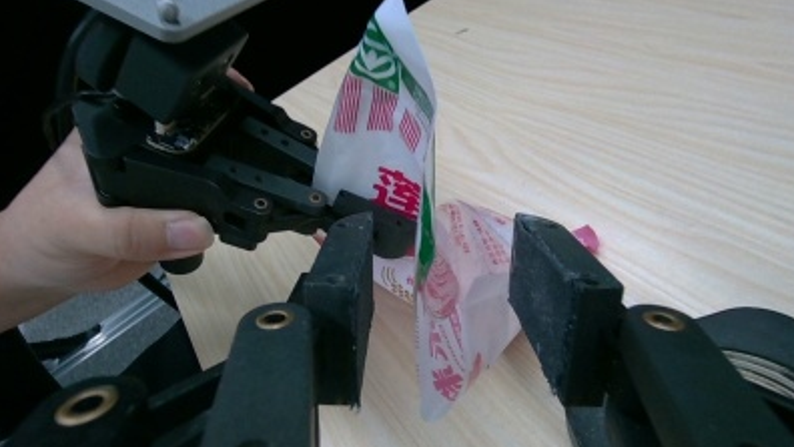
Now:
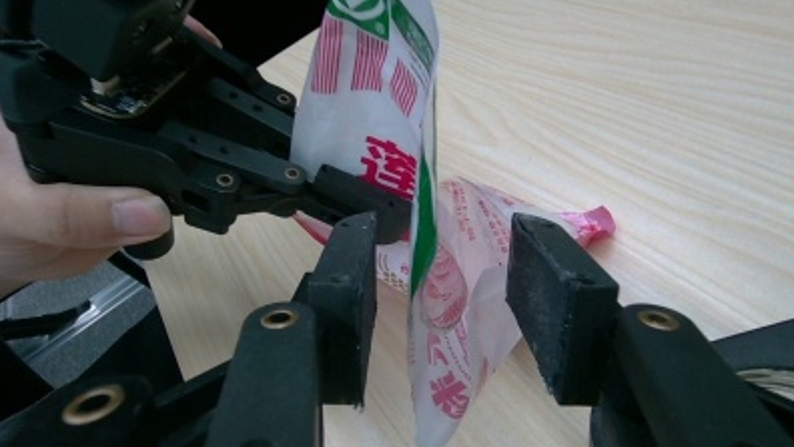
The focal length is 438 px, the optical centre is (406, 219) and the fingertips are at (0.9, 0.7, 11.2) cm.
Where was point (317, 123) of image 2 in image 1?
[337, 156]
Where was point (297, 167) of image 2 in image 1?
[319, 192]
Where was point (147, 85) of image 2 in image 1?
[197, 125]
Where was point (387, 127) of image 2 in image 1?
[396, 160]
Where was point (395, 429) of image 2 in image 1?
[402, 425]
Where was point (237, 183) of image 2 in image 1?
[270, 206]
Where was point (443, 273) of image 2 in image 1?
[442, 282]
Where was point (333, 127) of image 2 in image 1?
[351, 159]
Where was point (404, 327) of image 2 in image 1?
[409, 334]
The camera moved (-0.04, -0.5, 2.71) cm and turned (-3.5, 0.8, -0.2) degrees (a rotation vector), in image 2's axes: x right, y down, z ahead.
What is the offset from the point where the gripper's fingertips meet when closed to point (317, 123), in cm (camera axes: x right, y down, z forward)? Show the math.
Match in image 1: (337, 156)
Lens distortion: small
Corrected for the turn = (337, 156) rotated by (3.5, -0.8, 0.2) degrees = (330, 128)
Shift in x = 330 - 317 = 13 px
Pixels from centre = 330 - 406 = -76 px
Depth = (focal length * move right - pixels from centre * move ahead) / shift = (438 * (-0.04) - (-76) * 2.71) / 13 = (-17.52 - (-205.96)) / 13 = 188.44 / 13 = 14.5 cm
Right of the camera = (x - centre x) * depth / focal length = (317 - 406) * 14.5 / 438 = -2.9 cm
Down from the camera = (y - centre y) * depth / focal length = (123 - 219) * 14.5 / 438 = -3.2 cm
Offset = (right, down, depth) - fingertips = (-2.9, -3.2, 14.5) - (0.9, 0.7, 11.2) = (-3.8, -3.9, 3.3) cm
Between the fingers? no
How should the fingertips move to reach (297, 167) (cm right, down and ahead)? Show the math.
Match in image 1: (319, 192)
Lens distortion: small
Corrected for the turn = (319, 192) rotated by (3.5, -0.8, 0.2) degrees = (312, 165)
Shift in x = 312 - 297 = 15 px
Pixels from centre = 312 - 406 = -94 px
Depth = (focal length * move right - pixels from centre * move ahead) / shift = (438 * (-0.04) - (-94) * 2.71) / 15 = (-17.52 - (-254.74)) / 15 = 237.22 / 15 = 15.8 cm
Right of the camera = (x - centre x) * depth / focal length = (297 - 406) * 15.8 / 438 = -3.9 cm
Down from the camera = (y - centre y) * depth / focal length = (167 - 219) * 15.8 / 438 = -1.9 cm
Offset = (right, down, depth) - fingertips = (-3.9, -1.9, 15.8) - (0.9, 0.7, 11.2) = (-4.8, -2.6, 4.6) cm
Between the fingers? no
